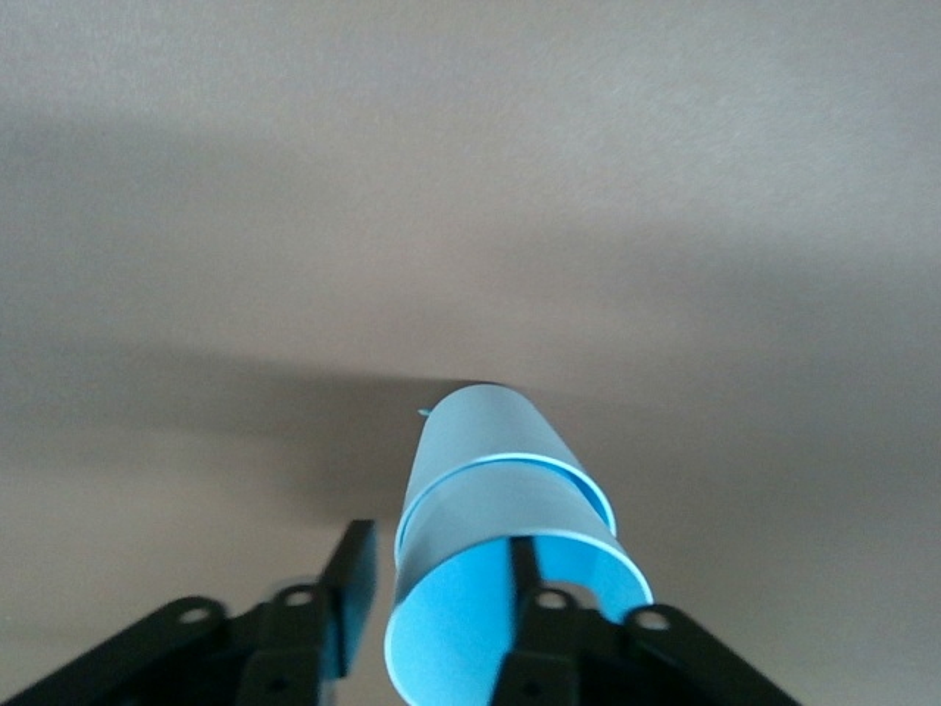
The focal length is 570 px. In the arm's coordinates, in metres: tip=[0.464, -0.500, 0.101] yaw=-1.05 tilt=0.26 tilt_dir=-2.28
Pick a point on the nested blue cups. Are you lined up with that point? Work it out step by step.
Nested blue cups: at (499, 552)
Going straight down, the gripper lands at: (439, 574)
Error right in the picture ~ 0.017 m
Error up in the picture ~ 0.013 m
Picture right, in the arm's axes = (cos(yaw), sin(yaw)) = (cos(-1.05), sin(-1.05)) = (0.498, -0.867)
Picture up, in the arm's axes = (-sin(yaw), cos(yaw)) = (0.867, 0.498)
Move = error right * picture right + error up * picture up = 0.017 * (0.498, -0.867) + 0.013 * (0.867, 0.498) = (0.020, -0.008) m
Target = tip + move = (0.464, -0.500) + (0.020, -0.008) = (0.484, -0.508) m
Distance to move = sqrt(0.020**2 + (-0.008)**2) = 0.022 m
Lined up (within 0.02 m)? 0.022 >= 0.02, so no
